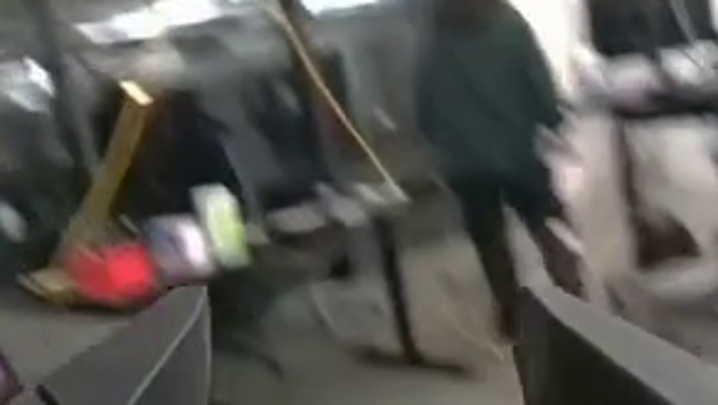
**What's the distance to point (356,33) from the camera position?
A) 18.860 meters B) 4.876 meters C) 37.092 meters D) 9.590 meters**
B) 4.876 meters

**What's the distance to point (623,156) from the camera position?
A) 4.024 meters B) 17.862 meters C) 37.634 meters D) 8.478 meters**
A) 4.024 meters

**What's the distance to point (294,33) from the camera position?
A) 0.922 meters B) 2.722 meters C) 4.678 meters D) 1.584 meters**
C) 4.678 meters

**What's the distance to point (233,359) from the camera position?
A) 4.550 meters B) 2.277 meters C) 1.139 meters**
A) 4.550 meters

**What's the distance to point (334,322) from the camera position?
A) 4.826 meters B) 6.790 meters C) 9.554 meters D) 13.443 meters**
A) 4.826 meters

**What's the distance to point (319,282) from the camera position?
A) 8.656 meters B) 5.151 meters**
B) 5.151 meters

